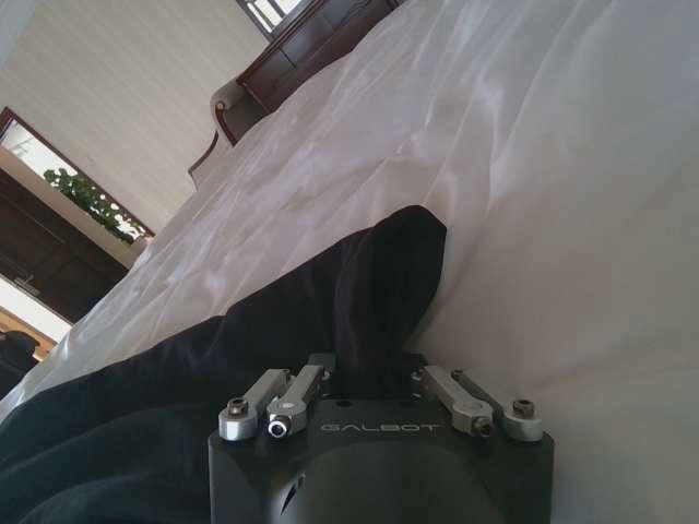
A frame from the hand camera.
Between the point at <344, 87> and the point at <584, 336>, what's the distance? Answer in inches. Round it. Approx. 30 in.
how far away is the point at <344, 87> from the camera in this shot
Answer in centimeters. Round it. Approx. 80 cm.
